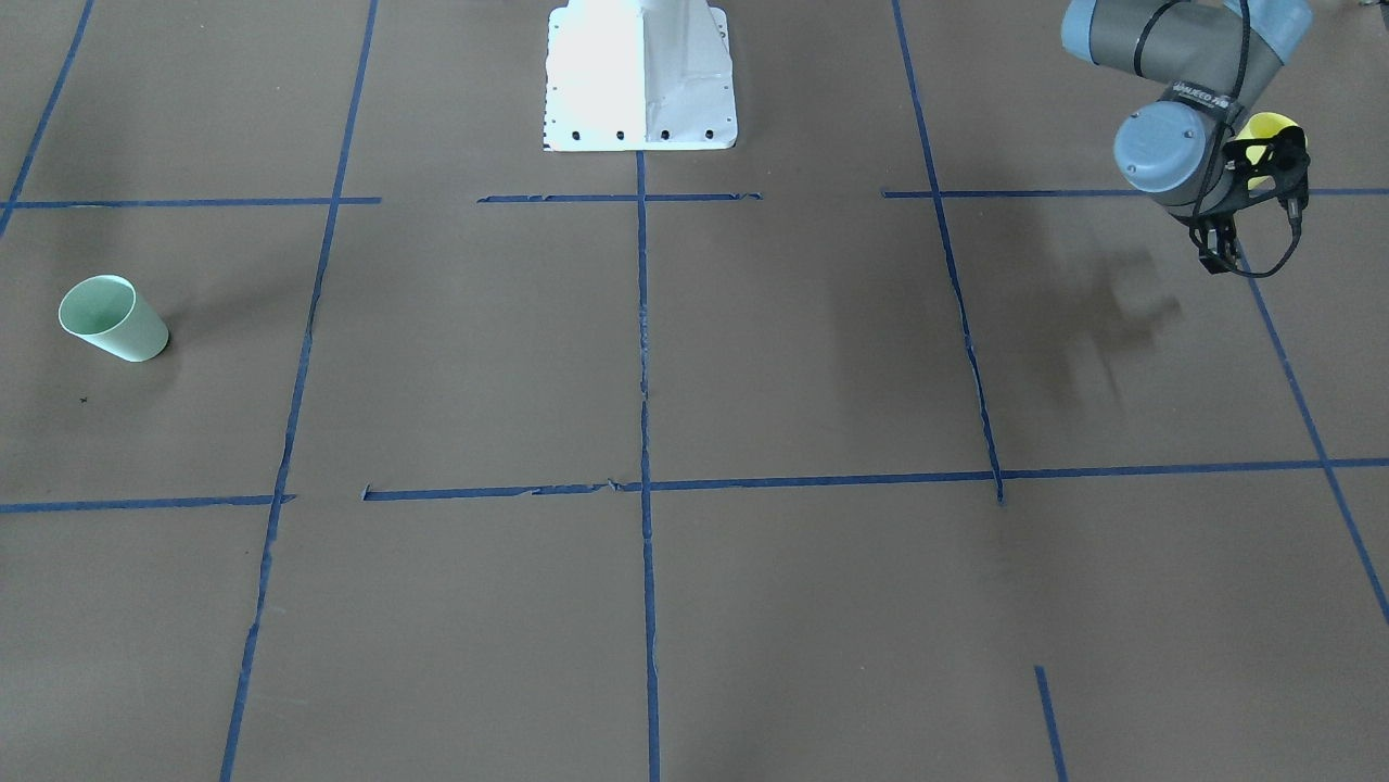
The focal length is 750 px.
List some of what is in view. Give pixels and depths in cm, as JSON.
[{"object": "green plastic cup", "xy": [107, 312], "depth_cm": 84.8}]
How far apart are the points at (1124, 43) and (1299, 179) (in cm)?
22.0
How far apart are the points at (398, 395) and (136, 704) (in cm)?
38.3
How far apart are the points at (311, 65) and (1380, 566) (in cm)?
147.3
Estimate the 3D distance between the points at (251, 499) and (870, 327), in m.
0.731
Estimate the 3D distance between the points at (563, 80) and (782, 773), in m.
0.911
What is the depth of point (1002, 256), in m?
0.980
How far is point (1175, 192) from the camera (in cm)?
74.8
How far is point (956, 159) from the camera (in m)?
1.052
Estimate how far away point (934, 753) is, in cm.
73.3
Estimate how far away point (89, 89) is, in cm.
102.3
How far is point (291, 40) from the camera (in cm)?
107.9
